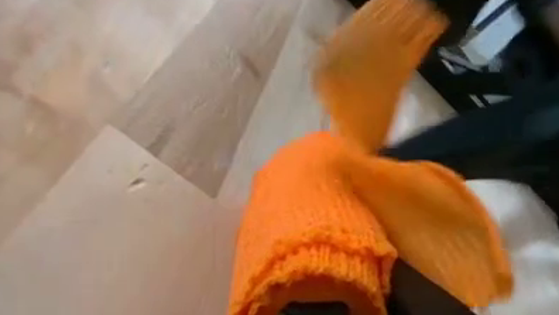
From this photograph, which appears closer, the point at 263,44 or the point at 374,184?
the point at 374,184

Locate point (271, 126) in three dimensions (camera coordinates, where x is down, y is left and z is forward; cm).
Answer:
(-1.1, 0.3, 16.9)

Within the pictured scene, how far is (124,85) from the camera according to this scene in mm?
134

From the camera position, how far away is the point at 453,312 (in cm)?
6.8

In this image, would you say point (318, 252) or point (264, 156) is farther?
point (264, 156)

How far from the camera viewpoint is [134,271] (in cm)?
10.6

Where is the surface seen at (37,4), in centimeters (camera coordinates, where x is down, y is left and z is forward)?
(-4.0, 6.4, 12.9)

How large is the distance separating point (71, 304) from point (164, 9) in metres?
0.107

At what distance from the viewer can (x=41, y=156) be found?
0.107 meters

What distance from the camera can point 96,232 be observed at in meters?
0.105

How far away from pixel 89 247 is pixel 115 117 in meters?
0.038

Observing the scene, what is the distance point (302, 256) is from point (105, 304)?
0.156 feet

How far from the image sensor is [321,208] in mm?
92

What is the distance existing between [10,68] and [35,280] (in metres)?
0.052

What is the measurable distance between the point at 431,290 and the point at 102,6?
0.125m

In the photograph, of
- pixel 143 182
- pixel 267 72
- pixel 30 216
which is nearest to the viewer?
pixel 30 216

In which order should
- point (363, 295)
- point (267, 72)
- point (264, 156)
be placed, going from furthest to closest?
point (267, 72) → point (264, 156) → point (363, 295)

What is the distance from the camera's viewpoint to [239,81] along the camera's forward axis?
0.171 metres

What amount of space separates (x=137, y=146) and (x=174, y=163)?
1.1 cm

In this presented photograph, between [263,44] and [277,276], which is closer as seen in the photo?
[277,276]

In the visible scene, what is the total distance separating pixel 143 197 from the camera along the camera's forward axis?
0.386ft

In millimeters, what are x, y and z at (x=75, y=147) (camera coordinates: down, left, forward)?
(-2, 49, 113)

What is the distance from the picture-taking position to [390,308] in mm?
76
